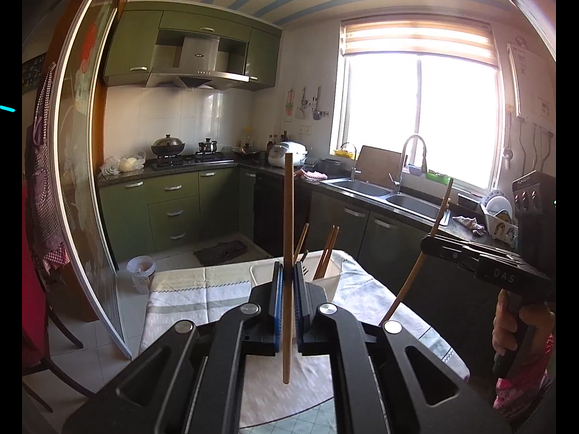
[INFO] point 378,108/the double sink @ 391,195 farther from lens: Point 378,108
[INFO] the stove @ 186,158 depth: 1.75 m
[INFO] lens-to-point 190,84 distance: 1.50 m
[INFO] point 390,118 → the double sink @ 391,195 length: 0.70 m
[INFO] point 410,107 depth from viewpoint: 1.24 m
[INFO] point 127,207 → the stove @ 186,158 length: 0.75 m
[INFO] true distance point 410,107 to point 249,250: 1.85 m
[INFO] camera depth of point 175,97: 1.62 m
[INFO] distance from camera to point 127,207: 1.25 m
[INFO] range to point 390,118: 1.39 m
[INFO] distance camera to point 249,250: 1.91 m
